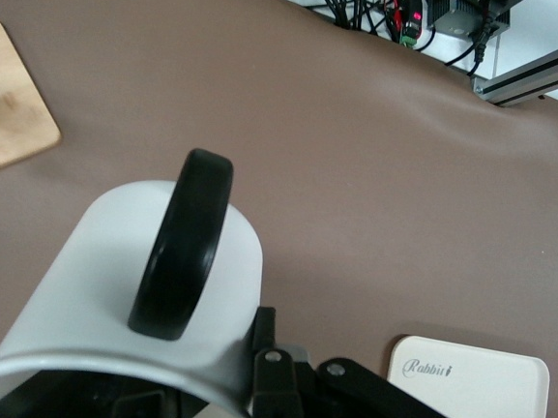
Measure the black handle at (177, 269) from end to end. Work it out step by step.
Actual size ≈ 5.6 cm
Edge pixels: (154, 335), (217, 155)
Size in pixels = √((217 − 154)² + (335 − 155)²) = 191 px
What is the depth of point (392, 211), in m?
0.566
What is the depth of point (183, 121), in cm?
48.4
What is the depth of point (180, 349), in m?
0.102
